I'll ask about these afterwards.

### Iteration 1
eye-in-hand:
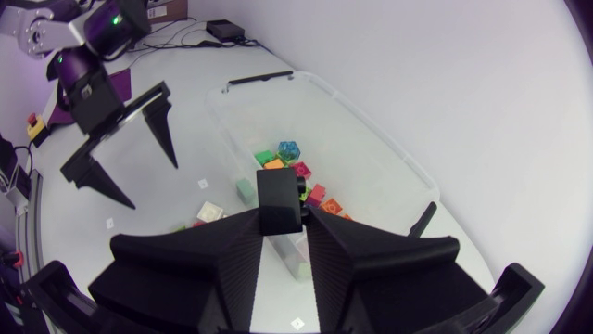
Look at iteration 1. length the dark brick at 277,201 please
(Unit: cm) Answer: 3.4

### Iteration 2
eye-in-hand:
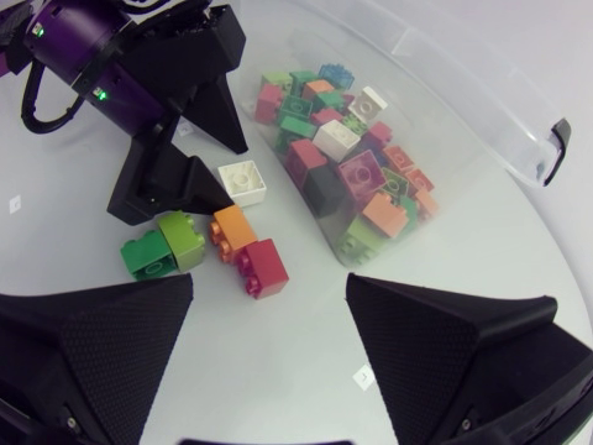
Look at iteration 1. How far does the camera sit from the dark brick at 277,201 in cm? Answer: 10.5
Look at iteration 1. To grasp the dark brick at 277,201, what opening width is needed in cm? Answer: 2.1
